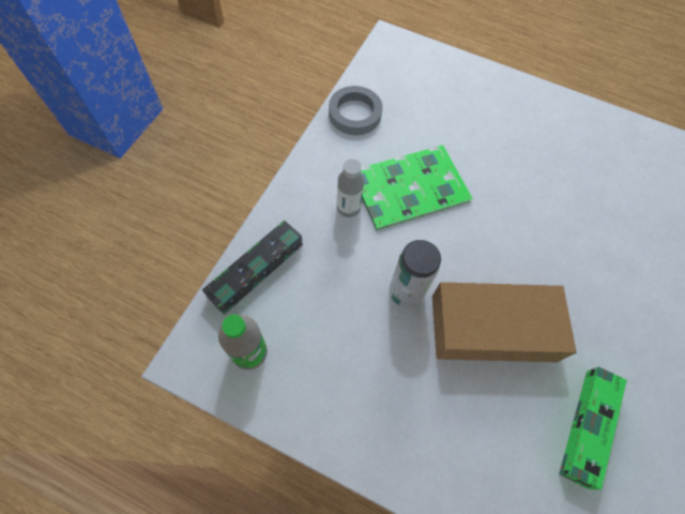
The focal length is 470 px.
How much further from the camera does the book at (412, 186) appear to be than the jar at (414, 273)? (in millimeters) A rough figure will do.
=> 221 millimeters
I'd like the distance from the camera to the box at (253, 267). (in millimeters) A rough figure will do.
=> 786 millimeters
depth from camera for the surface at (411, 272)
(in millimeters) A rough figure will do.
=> 683 millimeters
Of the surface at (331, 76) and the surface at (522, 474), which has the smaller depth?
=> the surface at (522, 474)
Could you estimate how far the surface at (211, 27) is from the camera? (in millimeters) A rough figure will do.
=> 2418 millimeters
